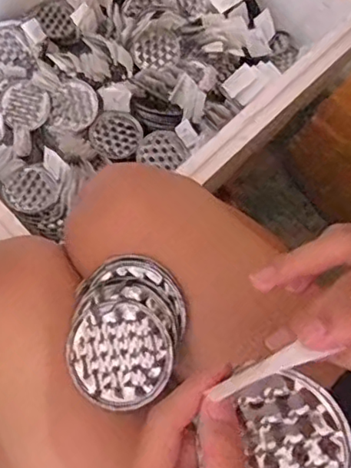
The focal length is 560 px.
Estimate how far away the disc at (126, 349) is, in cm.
41.3
